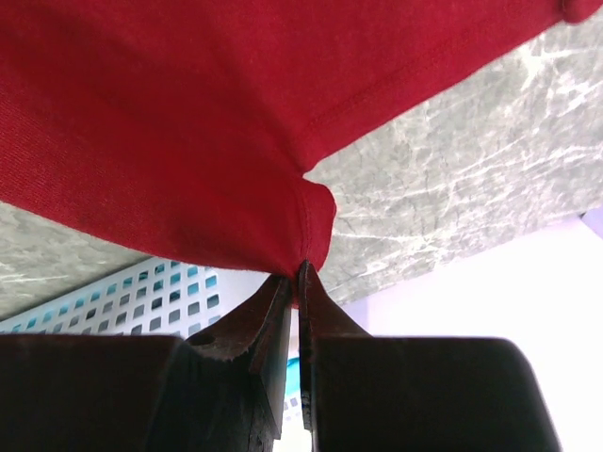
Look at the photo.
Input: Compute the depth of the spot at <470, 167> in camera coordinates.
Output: about 284 mm
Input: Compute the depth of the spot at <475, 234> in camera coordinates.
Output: about 384 mm
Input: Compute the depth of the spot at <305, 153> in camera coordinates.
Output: about 205 mm
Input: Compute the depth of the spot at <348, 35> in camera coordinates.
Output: about 167 mm
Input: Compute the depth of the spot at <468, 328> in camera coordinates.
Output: about 420 mm
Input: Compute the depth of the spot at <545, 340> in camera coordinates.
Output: about 402 mm
